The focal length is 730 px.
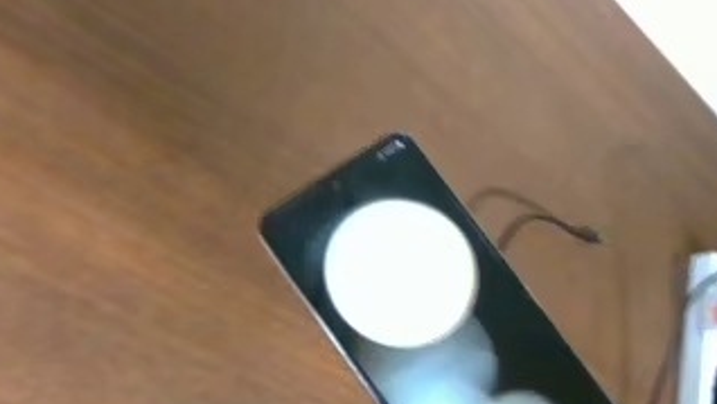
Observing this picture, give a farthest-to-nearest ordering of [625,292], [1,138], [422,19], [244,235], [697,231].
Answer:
1. [697,231]
2. [625,292]
3. [422,19]
4. [244,235]
5. [1,138]

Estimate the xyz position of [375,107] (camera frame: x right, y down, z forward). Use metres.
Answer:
(0.012, -0.065, 0.519)

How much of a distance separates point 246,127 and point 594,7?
446 mm

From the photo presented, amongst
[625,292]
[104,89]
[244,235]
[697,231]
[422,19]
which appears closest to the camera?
[104,89]

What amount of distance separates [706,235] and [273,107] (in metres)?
0.55

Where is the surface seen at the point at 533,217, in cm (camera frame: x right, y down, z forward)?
(14.4, 1.4, 60.1)

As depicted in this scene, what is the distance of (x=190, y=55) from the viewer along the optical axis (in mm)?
435

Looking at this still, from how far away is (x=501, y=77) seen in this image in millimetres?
619

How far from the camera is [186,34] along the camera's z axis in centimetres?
43.7

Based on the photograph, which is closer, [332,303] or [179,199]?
[332,303]

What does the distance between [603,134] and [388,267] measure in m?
0.49

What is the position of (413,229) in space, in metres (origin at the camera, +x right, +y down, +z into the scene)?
(0.021, 0.011, 0.275)

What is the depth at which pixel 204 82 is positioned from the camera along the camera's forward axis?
43.7cm

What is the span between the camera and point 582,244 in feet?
2.10

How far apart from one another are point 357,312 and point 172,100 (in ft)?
0.70

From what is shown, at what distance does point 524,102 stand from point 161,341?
383mm

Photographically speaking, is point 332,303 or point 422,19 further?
point 422,19

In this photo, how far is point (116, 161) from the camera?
39.1 cm

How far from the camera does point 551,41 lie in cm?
67.9

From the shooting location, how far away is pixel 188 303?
0.40 metres

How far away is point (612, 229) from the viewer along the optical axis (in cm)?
67.4

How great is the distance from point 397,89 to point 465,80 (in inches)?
3.05

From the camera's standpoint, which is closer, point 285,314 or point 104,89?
point 104,89
